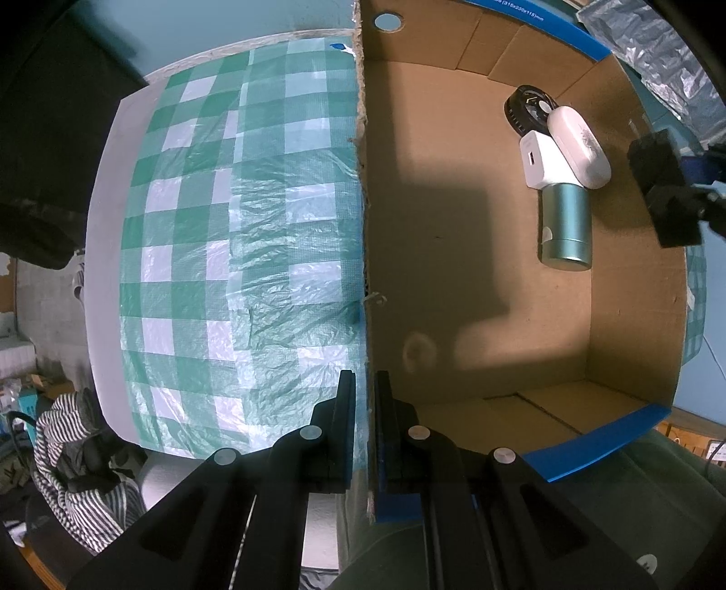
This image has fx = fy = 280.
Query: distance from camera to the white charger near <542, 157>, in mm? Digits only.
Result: 161
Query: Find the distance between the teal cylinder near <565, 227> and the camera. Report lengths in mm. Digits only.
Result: 158
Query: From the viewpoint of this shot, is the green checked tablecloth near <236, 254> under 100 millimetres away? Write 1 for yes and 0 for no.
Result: 0
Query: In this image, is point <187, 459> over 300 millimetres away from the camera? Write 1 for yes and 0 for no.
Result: 0
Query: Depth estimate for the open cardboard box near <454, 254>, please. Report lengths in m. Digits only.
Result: 0.189
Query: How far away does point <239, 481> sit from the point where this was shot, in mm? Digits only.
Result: 60
